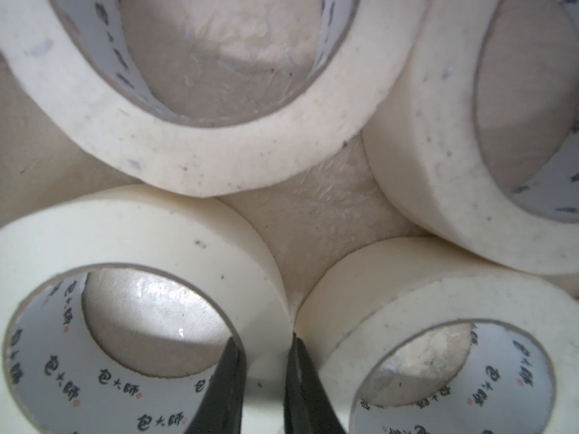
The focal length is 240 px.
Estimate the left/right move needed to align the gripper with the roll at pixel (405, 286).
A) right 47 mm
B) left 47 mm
A)

